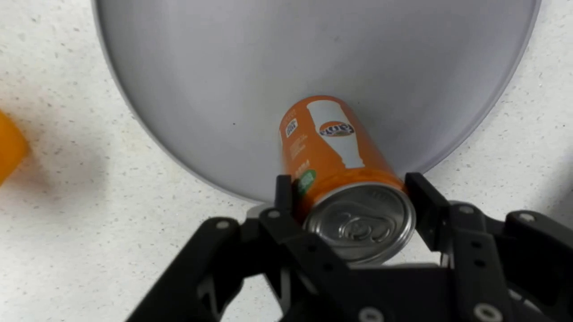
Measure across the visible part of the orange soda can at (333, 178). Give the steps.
Actual span ≈ 10.7 cm
Opposite edges: (286, 112), (389, 257)
Apparent span = √((389 − 286)² + (257 − 112)²) = 178 px
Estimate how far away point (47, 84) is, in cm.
20.3
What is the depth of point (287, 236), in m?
0.105
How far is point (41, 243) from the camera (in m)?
0.259
